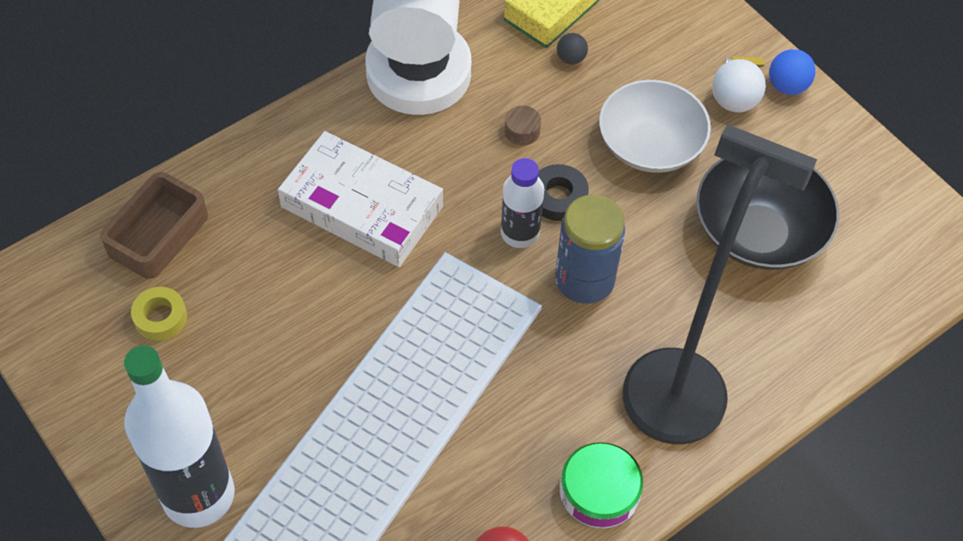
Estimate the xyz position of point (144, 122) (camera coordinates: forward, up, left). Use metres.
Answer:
(2.553, 0.277, 0.630)

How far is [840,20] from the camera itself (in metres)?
2.714

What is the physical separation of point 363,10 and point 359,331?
1.317 metres

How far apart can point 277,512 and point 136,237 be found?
393 mm

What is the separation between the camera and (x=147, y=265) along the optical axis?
5.044 ft

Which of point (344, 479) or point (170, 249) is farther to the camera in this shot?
point (170, 249)

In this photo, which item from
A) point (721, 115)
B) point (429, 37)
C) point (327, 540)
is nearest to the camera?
point (327, 540)

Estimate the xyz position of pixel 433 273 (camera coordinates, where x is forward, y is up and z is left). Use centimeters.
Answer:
(155.6, -0.3, 5.4)

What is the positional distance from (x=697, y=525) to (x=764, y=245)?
71.3cm

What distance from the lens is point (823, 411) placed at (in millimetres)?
1489

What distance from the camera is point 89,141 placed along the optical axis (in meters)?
2.528

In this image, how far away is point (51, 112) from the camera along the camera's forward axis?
8.405ft

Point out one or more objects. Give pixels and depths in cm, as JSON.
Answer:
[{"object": "ball", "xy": [738, 86], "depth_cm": 165.0}]

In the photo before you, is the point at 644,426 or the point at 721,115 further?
the point at 721,115

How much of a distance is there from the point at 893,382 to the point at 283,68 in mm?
1264

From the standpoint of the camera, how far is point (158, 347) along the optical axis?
1516 mm

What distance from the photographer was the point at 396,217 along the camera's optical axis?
5.133 feet

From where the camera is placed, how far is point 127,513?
1.415m
